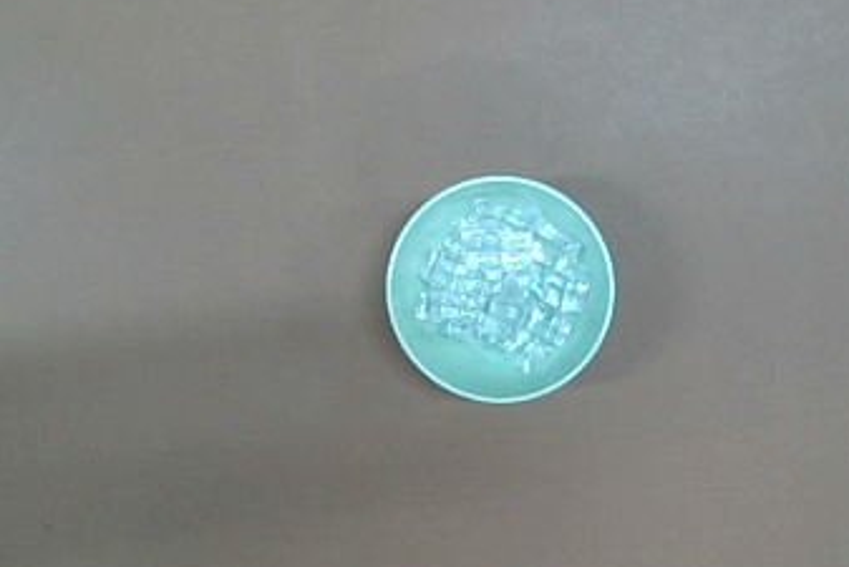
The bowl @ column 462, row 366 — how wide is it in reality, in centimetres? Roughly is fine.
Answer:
~14 cm
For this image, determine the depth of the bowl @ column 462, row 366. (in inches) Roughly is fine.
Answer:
~24 in
